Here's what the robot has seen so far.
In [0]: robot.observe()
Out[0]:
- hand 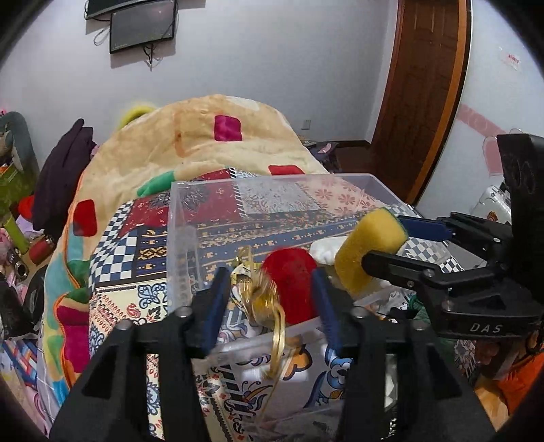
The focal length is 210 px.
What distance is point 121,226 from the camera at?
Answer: 0.276 m
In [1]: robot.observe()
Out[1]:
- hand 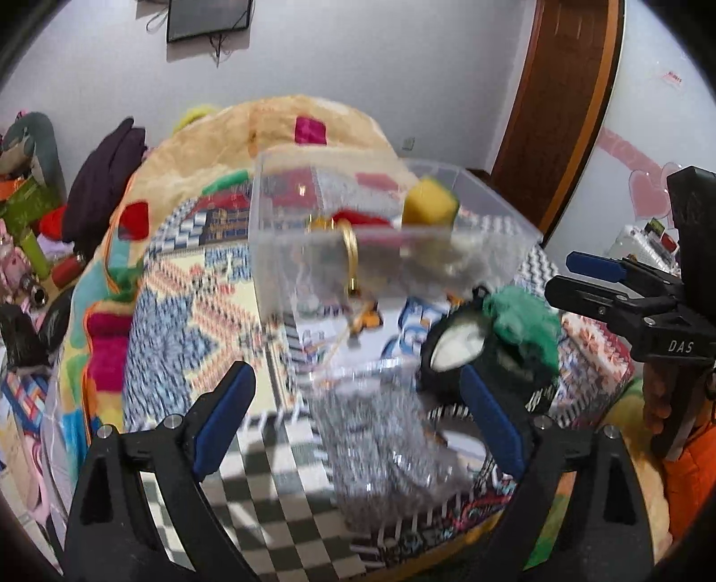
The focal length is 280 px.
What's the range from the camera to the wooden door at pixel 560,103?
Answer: 1.150 m
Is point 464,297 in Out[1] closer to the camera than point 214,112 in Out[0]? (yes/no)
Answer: Yes
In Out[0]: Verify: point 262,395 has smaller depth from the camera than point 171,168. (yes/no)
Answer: Yes
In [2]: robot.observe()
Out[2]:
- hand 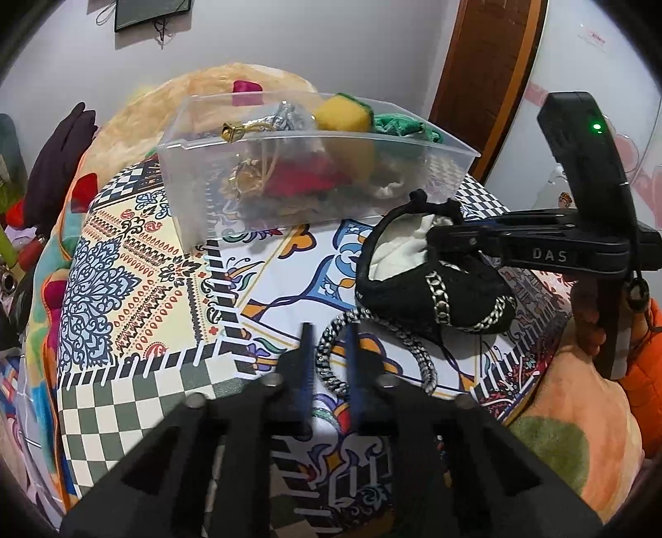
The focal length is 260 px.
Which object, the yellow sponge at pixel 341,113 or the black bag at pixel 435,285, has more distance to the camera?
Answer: The yellow sponge
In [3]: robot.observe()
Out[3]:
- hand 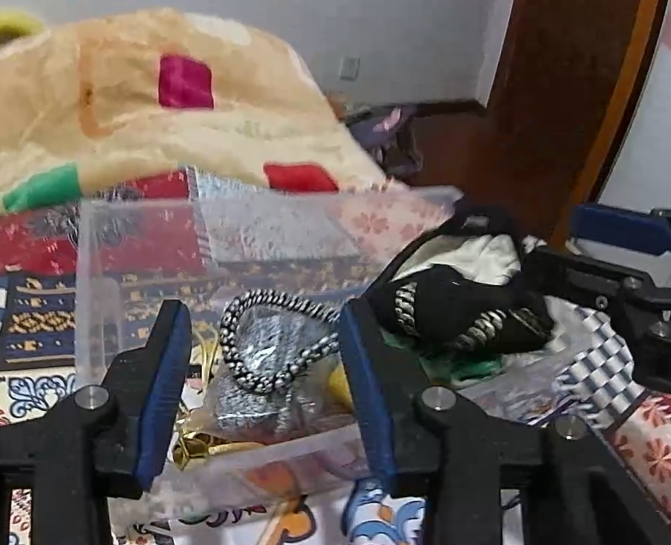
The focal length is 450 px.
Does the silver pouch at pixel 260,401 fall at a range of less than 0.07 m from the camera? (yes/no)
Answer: No
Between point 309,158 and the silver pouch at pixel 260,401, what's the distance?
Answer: 0.473 m
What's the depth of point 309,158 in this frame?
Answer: 0.598 m
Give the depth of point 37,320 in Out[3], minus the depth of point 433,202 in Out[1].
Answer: 0.069 m
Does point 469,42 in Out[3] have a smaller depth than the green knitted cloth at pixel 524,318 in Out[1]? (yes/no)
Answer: No
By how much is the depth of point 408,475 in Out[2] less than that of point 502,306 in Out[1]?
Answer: 0.139 m
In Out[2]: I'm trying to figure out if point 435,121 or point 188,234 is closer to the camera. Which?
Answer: Point 188,234
